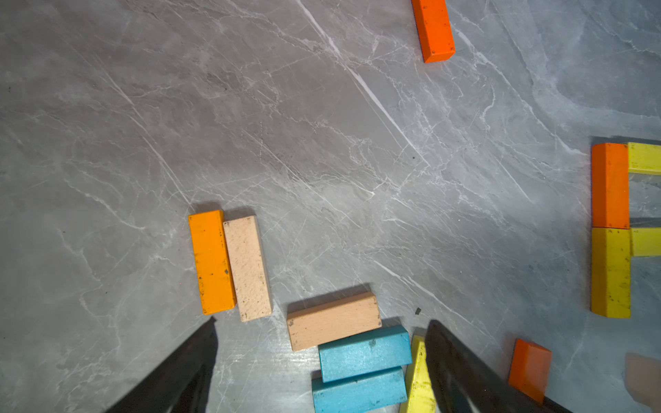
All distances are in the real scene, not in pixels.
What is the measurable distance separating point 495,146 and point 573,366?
0.806ft

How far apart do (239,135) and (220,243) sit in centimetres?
10.2

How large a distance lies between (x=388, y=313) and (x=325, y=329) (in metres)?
0.069

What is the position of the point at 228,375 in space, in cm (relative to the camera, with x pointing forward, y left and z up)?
(22.3, 9.2, -15.6)

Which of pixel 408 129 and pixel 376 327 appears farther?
pixel 408 129

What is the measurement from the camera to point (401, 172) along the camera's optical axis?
0.818 feet

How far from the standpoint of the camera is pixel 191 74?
234 millimetres

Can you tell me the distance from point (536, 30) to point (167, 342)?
20.23 inches

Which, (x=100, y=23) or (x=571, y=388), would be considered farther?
(x=571, y=388)

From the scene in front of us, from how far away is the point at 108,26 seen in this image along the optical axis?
0.229m

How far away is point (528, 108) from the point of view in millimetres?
268

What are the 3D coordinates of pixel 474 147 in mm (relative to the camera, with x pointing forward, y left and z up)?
(259, -169, 58)

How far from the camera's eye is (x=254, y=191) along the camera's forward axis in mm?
234

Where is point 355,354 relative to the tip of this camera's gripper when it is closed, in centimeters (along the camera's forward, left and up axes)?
(12.5, -3.0, -8.5)

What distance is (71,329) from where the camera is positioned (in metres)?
0.212

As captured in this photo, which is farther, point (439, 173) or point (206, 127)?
point (439, 173)

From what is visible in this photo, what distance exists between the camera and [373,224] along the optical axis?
0.799 ft

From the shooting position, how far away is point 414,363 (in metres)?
0.229

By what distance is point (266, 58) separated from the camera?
0.794 ft

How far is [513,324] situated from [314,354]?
0.717 ft

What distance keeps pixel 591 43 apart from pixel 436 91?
8.34 inches

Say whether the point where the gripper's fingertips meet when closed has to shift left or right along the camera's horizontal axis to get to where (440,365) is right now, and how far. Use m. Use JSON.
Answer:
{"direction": "right", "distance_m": 0.043}

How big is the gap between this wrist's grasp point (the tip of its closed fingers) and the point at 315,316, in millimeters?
134

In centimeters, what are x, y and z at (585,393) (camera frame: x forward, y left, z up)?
(25.8, -29.2, -19.9)

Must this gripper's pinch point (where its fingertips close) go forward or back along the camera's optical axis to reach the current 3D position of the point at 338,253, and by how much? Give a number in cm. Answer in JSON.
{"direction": "forward", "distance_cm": 14.3}
